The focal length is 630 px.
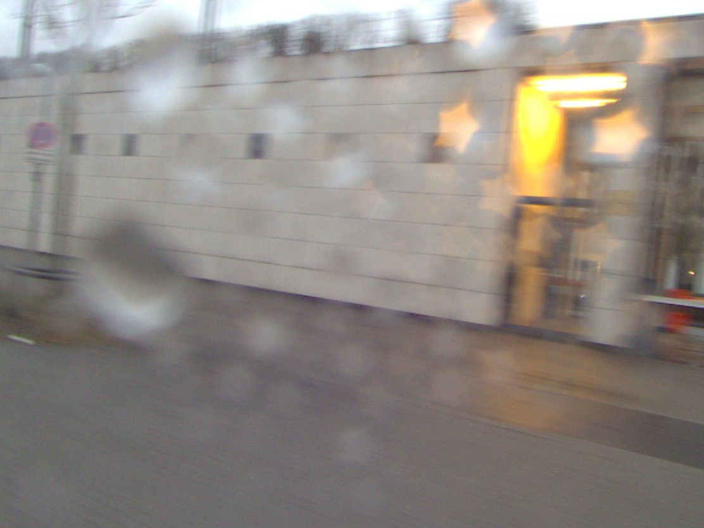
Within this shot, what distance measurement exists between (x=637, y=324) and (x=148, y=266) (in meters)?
12.4

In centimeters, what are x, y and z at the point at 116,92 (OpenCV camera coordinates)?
(-685, -479, 1833)

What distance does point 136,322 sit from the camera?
26.3ft

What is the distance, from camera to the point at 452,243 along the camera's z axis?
41.2ft

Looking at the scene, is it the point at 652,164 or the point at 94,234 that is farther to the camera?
the point at 94,234

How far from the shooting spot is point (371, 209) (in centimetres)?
1357

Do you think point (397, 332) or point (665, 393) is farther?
point (397, 332)

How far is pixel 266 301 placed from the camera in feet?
44.8

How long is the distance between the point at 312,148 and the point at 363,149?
140 cm

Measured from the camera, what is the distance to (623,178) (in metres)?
10.9

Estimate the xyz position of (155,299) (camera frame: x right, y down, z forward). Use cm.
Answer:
(-370, 64, 1184)

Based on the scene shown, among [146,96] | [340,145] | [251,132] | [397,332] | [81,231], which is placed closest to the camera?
[397,332]

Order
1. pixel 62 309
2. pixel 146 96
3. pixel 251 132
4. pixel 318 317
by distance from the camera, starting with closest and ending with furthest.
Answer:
pixel 62 309 < pixel 318 317 < pixel 251 132 < pixel 146 96

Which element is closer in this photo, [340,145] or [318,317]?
[318,317]

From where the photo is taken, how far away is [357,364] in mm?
7581

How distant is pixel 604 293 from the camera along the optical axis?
10953 millimetres

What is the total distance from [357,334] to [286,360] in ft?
8.47

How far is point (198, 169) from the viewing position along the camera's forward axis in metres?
16.4

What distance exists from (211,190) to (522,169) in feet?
25.8

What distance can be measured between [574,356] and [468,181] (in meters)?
4.12

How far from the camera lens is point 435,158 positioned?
42.3ft

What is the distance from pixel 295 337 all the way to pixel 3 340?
3744 mm

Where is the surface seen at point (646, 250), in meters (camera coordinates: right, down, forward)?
(5.11, -0.23, 10.81)
